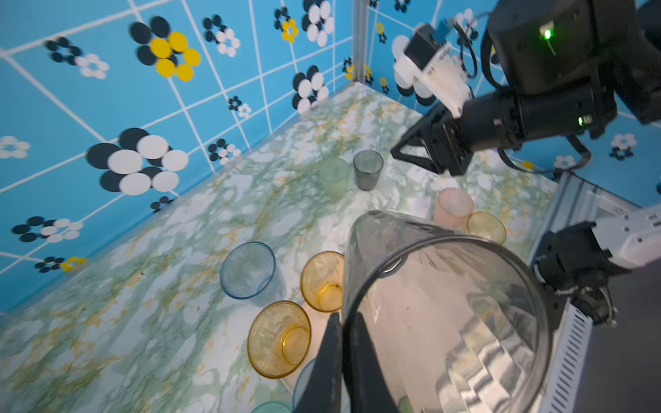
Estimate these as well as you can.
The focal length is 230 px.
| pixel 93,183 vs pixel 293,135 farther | pixel 293,135 |
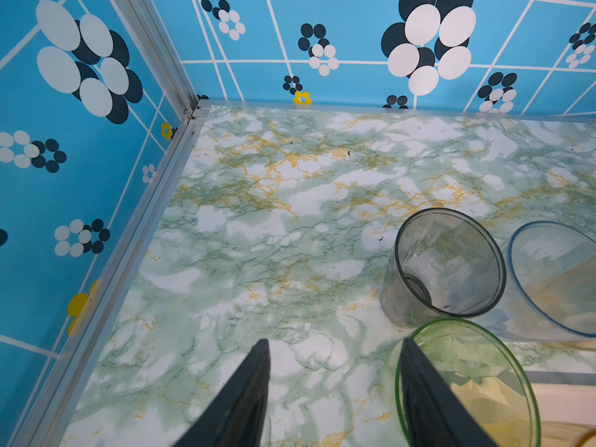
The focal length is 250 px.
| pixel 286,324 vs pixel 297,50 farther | pixel 297,50 |
